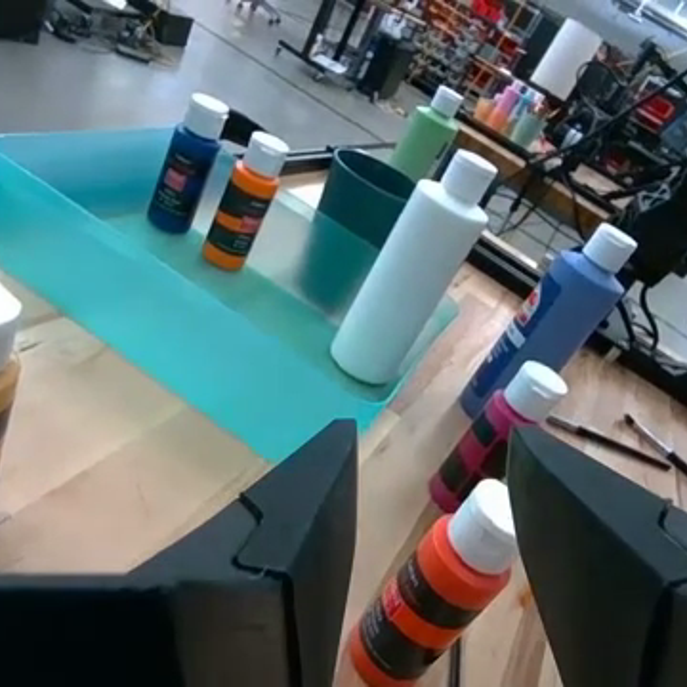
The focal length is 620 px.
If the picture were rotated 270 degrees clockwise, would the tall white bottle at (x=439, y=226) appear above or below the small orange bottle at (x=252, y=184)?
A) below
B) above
B
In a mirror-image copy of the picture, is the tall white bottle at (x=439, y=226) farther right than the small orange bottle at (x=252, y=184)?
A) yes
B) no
B
